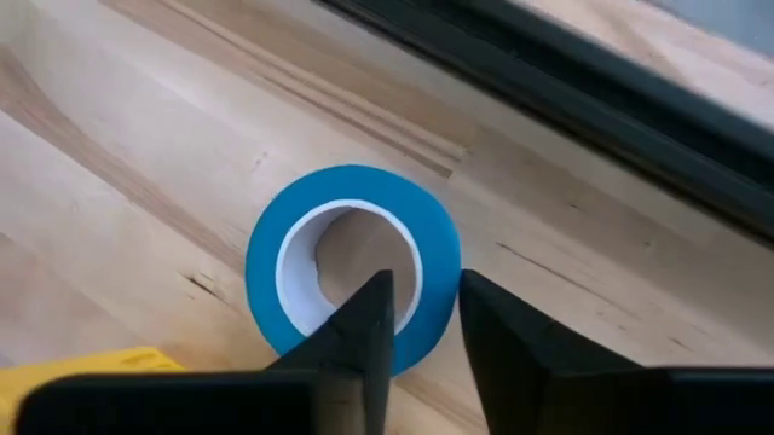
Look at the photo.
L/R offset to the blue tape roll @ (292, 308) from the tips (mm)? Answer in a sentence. In the left-right direction, the blue tape roll @ (292, 308) is displaced from the claw by 40 millimetres to the left.
